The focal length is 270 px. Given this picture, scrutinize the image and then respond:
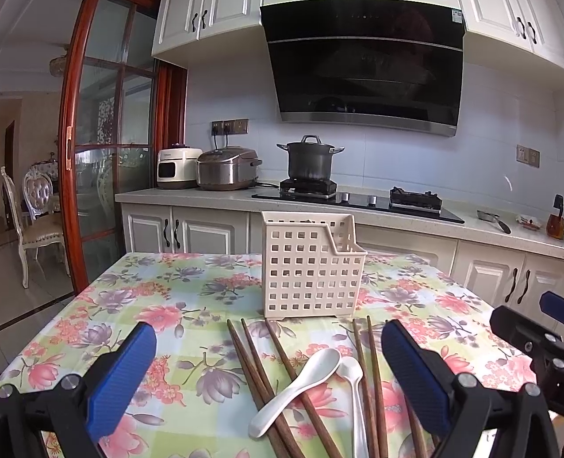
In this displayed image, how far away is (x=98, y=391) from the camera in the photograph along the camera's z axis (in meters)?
0.059

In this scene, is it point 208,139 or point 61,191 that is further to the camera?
point 208,139

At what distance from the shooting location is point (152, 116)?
1562mm

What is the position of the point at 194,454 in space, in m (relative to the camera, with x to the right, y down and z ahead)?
(-0.072, 0.189, 0.163)

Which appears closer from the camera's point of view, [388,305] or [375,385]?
[375,385]

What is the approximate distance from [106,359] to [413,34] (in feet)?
4.407

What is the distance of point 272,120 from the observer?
4.887ft

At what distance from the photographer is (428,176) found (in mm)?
1262

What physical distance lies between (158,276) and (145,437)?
0.386 meters

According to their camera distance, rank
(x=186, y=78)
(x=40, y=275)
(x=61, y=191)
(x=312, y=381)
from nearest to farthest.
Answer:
(x=312, y=381) → (x=61, y=191) → (x=186, y=78) → (x=40, y=275)

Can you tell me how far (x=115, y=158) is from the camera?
4.470 feet

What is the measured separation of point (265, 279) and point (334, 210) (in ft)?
1.801

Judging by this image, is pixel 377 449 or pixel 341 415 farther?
pixel 341 415

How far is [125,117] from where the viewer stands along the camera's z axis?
1373mm

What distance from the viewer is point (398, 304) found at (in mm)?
451

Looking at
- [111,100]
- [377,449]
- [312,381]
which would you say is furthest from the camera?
[111,100]

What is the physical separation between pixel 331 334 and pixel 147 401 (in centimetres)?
25.5

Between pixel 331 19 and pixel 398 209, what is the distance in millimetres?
877

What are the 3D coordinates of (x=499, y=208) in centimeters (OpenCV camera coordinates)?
(119.0, -13.9, 113.9)

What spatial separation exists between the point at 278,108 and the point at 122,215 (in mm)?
1040

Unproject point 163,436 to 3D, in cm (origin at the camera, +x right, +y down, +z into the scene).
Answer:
(-10.4, 18.4, 17.4)

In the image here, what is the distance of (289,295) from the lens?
380mm

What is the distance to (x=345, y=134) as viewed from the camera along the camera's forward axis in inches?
53.87
